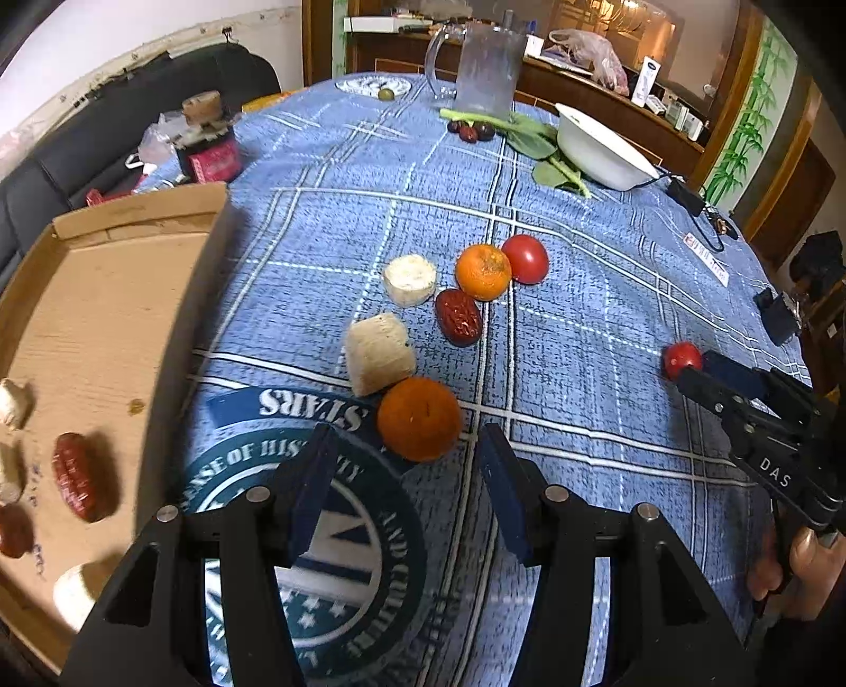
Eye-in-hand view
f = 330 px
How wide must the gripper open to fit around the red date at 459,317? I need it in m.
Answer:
0.022 m.
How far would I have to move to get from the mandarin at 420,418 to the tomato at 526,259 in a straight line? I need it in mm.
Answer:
121 mm.
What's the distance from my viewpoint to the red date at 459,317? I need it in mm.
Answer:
158 mm.
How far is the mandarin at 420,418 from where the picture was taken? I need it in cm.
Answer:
12.0 cm.
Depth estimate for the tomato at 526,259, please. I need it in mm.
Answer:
182 mm.
